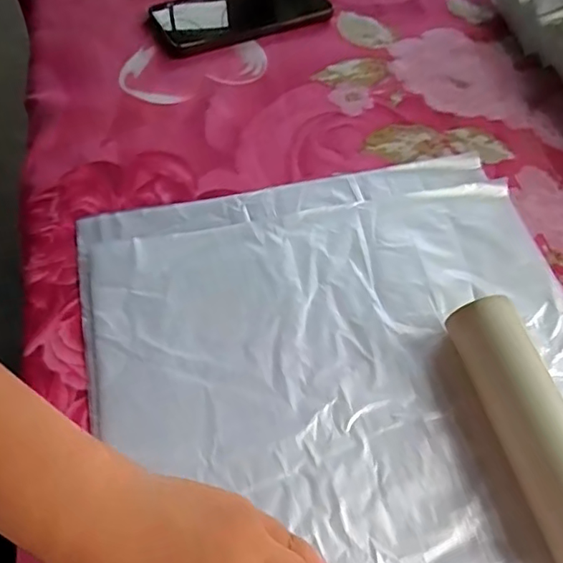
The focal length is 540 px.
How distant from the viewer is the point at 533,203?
0.41 meters

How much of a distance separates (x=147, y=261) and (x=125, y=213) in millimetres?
43

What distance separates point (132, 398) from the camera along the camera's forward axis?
12.08 inches

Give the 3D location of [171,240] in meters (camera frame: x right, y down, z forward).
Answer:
(-0.076, -0.028, 0.370)

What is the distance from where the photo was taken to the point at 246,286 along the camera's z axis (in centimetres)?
35.1

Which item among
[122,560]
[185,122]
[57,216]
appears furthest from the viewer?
[185,122]

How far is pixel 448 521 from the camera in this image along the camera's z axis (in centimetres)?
28.2

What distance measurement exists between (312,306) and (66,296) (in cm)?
16.0

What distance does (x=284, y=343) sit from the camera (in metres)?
0.33

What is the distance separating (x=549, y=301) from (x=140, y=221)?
27.9 cm

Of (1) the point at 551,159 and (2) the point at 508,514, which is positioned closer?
(2) the point at 508,514

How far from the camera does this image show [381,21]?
0.52m

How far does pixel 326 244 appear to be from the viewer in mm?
373

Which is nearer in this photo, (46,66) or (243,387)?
(243,387)

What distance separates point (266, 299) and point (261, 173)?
0.363 ft

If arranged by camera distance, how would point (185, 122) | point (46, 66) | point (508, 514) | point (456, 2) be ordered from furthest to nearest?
1. point (456, 2)
2. point (46, 66)
3. point (185, 122)
4. point (508, 514)

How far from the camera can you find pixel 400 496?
289mm

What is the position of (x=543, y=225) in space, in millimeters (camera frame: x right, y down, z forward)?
(187, -39, 399)

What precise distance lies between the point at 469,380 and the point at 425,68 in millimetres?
295

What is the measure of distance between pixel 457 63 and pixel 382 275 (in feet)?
0.79

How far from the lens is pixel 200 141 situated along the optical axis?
0.42 m

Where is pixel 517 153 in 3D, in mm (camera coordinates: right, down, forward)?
(184, -100, 437)
